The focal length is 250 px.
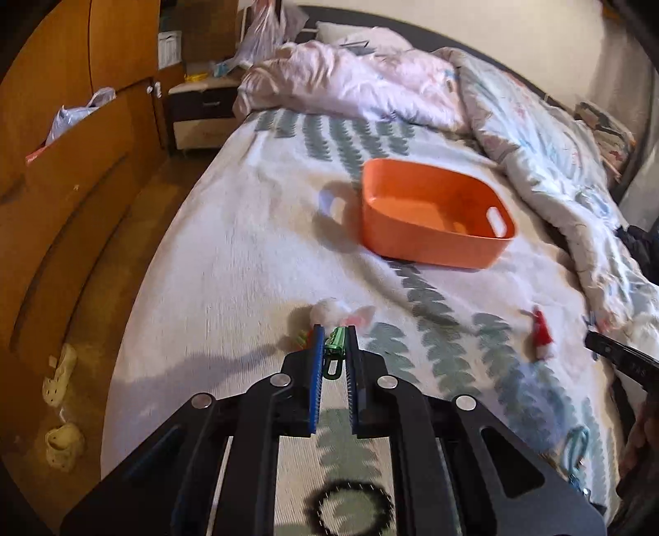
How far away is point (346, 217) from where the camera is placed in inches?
12.47

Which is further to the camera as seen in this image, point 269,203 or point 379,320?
point 269,203

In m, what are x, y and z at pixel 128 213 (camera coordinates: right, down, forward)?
(-0.897, -0.247, 0.847)

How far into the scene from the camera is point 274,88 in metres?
0.561

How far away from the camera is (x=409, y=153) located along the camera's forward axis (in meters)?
0.494

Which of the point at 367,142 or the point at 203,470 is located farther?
the point at 367,142

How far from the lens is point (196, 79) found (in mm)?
909

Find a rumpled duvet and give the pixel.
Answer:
(555, 164)

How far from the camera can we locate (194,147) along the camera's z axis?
1.117m

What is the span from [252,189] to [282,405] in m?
0.324

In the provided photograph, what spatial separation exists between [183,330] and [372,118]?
62.8 cm

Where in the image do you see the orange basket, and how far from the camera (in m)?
[433, 217], 0.356 m

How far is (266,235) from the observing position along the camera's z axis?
28.1cm

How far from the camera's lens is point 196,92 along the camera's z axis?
0.866m

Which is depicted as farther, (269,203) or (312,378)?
(269,203)

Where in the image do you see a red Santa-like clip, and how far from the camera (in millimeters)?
(543, 336), 213 millimeters

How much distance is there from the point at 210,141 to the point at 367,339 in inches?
51.63

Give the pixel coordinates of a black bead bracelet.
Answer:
(350,507)

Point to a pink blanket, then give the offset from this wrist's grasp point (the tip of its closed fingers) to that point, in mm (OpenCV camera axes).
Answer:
(341, 83), offset (27, -499, 382)

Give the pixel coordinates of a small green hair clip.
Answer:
[335,345]

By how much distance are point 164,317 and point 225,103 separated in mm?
1142

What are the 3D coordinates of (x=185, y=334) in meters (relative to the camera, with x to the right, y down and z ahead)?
(-0.132, 0.059, 0.199)

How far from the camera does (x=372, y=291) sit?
10.29 inches
